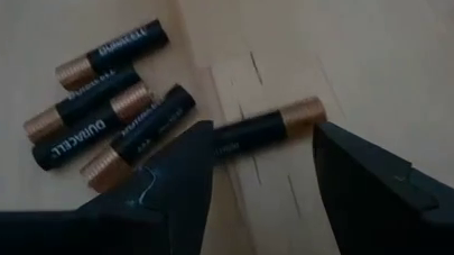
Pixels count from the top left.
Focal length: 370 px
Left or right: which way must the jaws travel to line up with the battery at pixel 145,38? It's left for the battery at pixel 145,38.
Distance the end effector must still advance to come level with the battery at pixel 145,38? About 0.037 metres, forward only.
